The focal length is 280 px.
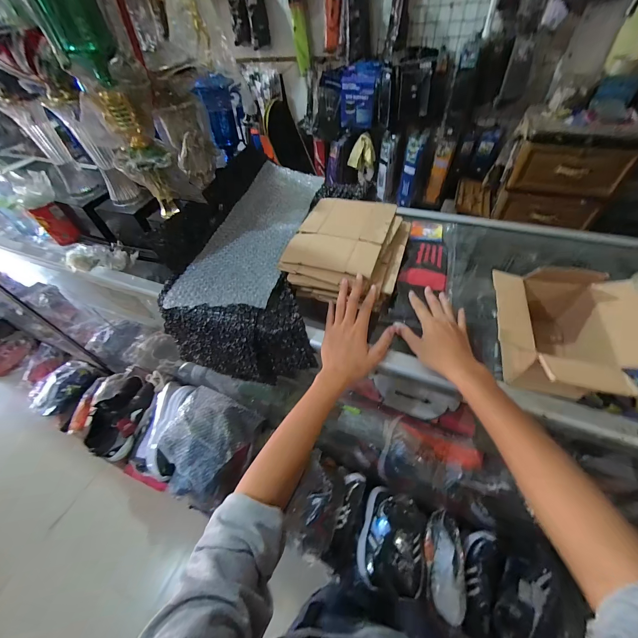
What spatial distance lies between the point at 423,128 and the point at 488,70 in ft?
1.132

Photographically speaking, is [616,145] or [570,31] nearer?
[616,145]

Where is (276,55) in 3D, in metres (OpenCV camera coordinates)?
(-0.253, -1.583, 1.669)

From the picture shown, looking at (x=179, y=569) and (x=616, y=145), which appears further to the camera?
(x=179, y=569)

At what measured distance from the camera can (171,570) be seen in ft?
5.067

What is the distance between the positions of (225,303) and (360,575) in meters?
0.931

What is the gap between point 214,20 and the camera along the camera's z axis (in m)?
0.516

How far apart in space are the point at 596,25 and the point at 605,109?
0.324 meters

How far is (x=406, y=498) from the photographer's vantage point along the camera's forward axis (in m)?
0.924

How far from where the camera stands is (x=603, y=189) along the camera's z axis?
1174mm

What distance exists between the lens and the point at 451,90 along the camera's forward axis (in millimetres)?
1415

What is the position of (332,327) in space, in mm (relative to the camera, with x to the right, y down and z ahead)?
(21, 14, 434)

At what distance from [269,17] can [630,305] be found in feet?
7.088

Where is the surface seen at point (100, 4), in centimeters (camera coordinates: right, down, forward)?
(-27.8, -40.1, 35.4)

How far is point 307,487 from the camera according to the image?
2.972ft

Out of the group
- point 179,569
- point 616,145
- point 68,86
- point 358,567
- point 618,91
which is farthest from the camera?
point 179,569

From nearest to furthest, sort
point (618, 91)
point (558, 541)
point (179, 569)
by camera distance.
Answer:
point (558, 541)
point (618, 91)
point (179, 569)

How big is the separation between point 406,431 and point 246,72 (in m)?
2.179

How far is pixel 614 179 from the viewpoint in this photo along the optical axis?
44.75 inches

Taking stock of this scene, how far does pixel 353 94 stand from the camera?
1.467 m

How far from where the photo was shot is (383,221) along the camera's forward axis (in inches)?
20.31

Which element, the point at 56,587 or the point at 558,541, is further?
the point at 56,587

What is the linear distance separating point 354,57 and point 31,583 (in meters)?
2.988
